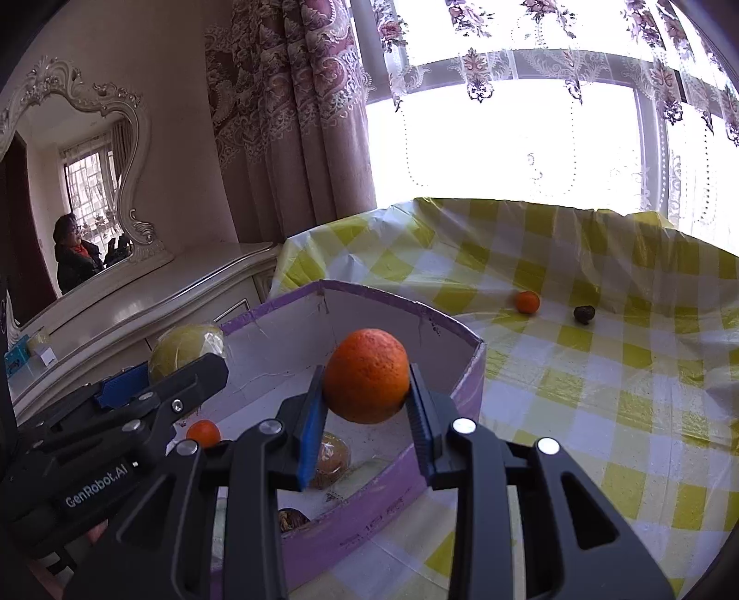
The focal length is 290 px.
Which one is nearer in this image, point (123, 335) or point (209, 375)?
point (209, 375)

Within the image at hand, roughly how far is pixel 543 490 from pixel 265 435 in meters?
0.079

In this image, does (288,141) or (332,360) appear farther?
(288,141)

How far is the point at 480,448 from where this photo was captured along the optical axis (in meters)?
0.066

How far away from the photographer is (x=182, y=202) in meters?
0.770

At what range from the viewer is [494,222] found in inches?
18.93

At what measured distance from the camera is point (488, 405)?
0.952 feet

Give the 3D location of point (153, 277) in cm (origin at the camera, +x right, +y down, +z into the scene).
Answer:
(-61.3, -7.8, 64.3)

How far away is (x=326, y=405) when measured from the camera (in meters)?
0.105

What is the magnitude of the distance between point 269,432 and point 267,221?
75.1 cm

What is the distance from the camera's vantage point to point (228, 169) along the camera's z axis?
797mm

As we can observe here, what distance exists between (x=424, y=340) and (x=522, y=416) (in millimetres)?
144

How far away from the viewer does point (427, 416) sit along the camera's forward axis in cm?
8.1

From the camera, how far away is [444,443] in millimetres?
73

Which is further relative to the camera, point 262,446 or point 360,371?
point 360,371

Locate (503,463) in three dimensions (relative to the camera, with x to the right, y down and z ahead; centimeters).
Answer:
(3.5, 4.2, 6.1)

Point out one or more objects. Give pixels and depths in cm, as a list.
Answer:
- small orange [203,433]: 26.9 cm
- pomelo [185,349]: 12.2 cm
- dark fruit [584,314]: 35.8 cm
- small tangerine [528,303]: 41.6 cm
- yellow-and-white checked cloth [601,393]: 25.1 cm

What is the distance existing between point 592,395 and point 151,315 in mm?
686
